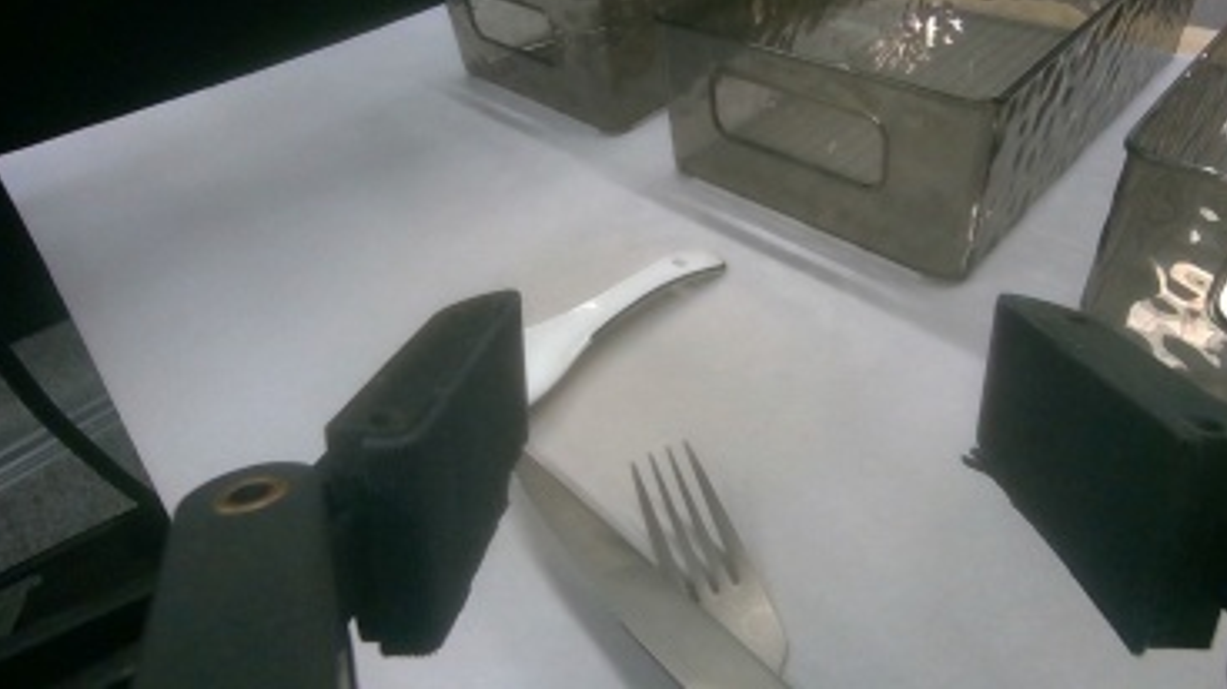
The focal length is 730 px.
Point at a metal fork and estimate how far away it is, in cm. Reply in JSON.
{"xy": [707, 563], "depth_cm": 20.1}
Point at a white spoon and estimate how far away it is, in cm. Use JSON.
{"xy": [556, 339], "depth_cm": 27.1}
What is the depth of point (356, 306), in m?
0.300
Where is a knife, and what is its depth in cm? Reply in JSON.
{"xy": [680, 633], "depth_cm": 17.3}
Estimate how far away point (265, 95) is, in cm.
46.9
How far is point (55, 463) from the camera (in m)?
1.031
